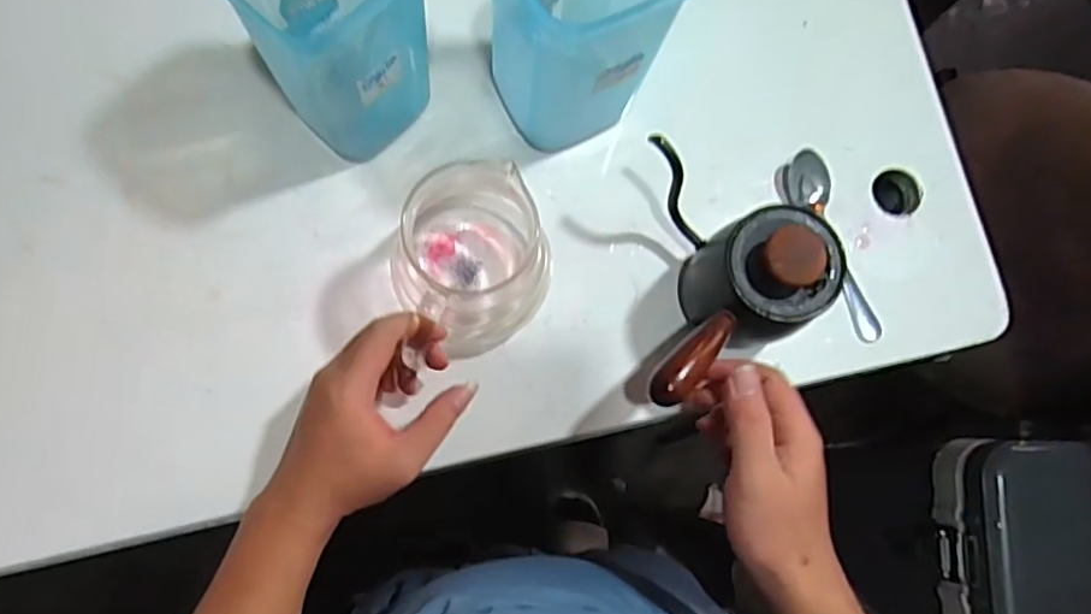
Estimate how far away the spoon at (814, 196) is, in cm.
46.5
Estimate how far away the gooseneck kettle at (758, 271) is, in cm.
41.7
